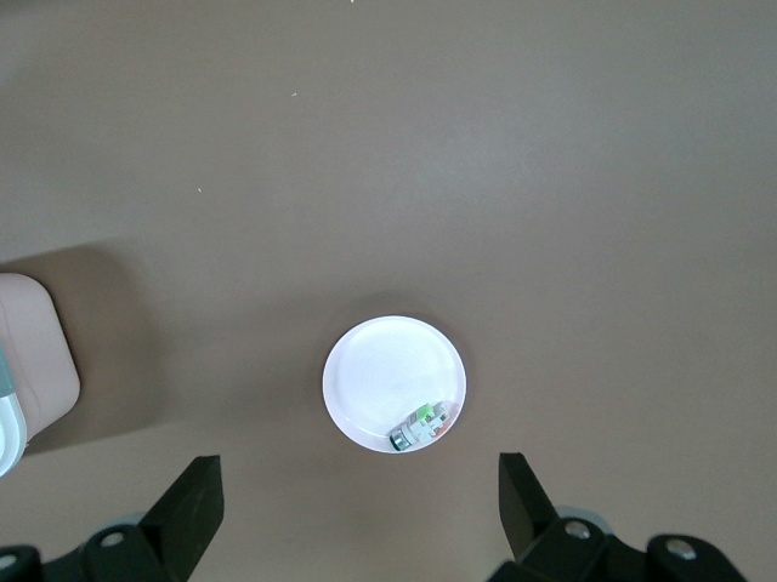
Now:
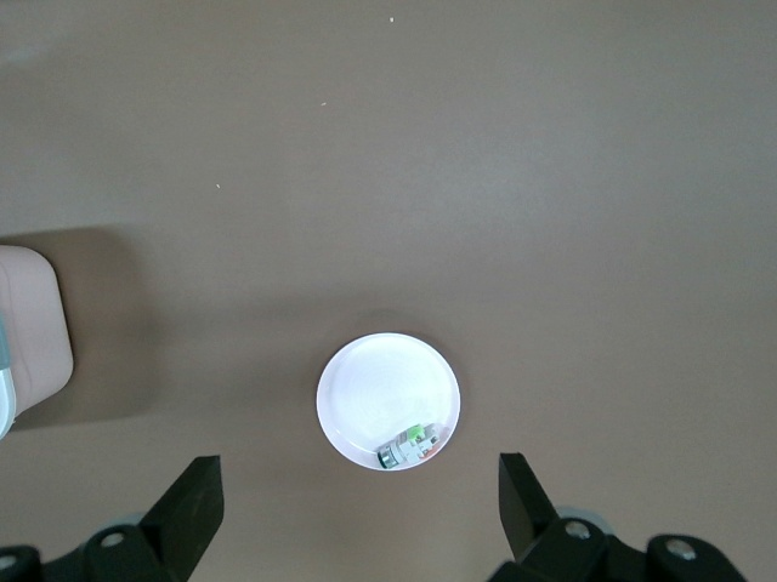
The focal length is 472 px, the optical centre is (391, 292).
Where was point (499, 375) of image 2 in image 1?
[501, 346]
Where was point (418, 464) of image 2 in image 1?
[430, 443]
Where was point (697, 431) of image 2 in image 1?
[705, 378]
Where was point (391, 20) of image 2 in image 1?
[352, 1]
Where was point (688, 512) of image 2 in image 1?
[705, 460]
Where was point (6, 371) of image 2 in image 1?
[12, 397]
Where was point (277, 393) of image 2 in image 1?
[283, 389]
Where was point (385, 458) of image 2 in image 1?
[397, 441]
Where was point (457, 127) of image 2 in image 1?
[430, 102]
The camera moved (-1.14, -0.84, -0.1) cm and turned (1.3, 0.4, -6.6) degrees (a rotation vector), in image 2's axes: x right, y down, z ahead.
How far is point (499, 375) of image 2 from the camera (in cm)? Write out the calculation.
In image 1: (501, 346)
Lens distortion: small
Corrected for the turn = (501, 346) rotated by (-1.3, -0.4, 6.6) degrees = (490, 369)
Shift in x = 490 - 499 = -9 px, too small to triangulate
Estimated depth: about 61.2 cm
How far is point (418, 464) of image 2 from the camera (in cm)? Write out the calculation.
In image 1: (430, 443)
Lens distortion: small
Corrected for the turn = (430, 443) rotated by (-1.3, -0.4, 6.6) degrees = (409, 458)
Shift in x = 409 - 418 = -9 px, too small to triangulate
Estimated depth: about 62.9 cm
